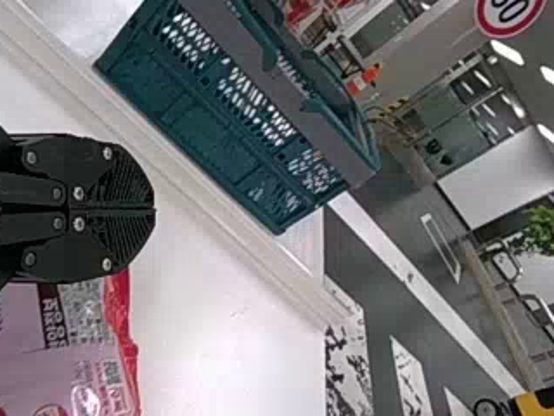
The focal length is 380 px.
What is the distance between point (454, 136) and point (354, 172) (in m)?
8.68

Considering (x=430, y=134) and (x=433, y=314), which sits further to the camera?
(x=430, y=134)

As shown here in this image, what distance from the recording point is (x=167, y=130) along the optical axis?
41.5 centimetres

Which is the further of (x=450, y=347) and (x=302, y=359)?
(x=450, y=347)

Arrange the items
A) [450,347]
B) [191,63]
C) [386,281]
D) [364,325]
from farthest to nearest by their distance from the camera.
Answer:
1. [450,347]
2. [386,281]
3. [364,325]
4. [191,63]

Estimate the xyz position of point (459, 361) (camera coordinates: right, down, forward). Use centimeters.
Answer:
(167.8, 141.2, 347.2)

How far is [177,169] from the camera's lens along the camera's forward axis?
37.0 cm

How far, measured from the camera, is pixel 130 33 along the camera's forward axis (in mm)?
361

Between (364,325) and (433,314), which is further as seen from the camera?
(433,314)

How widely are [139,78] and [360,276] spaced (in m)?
2.52

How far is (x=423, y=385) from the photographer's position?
2526mm

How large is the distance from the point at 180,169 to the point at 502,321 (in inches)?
284.91

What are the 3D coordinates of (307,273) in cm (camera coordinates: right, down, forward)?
(3.4, 7.5, 43.4)

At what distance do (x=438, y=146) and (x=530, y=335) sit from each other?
407.2 centimetres

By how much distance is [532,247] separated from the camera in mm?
7402

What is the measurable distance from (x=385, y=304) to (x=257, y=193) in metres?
2.56

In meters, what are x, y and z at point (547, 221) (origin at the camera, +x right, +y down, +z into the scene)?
(5.204, 0.250, 7.260)

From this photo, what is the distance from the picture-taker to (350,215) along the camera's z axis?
127.36 inches

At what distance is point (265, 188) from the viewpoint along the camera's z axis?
0.46m

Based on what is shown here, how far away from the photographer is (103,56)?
1.232ft

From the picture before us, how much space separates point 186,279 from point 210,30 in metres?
0.23

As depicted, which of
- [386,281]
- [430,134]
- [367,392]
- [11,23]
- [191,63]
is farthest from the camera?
[430,134]

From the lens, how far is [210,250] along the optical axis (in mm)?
384
